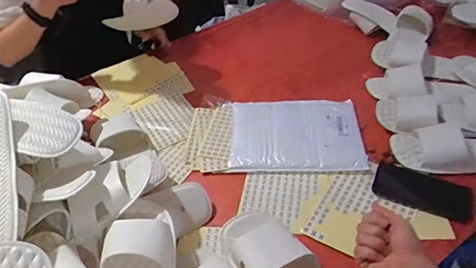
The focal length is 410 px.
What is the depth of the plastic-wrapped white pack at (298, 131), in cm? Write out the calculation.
Edge pixels: (231, 141), (363, 140)
Real size parallel to the image plane ≈ 28.3 cm
Size in pixels = √((363 - 231)² + (141 - 140)²) = 132 px
Depth = focal length · real size / size in pixels = 410 · 28.3 / 132 = 87.9 cm
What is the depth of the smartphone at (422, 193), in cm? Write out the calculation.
Edge pixels: (374, 177), (473, 208)
Real size parallel to the image plane ≈ 19.1 cm
Size in pixels = √((473 - 374)² + (208 - 177)²) = 104 px
Depth = focal length · real size / size in pixels = 410 · 19.1 / 104 = 75.3 cm
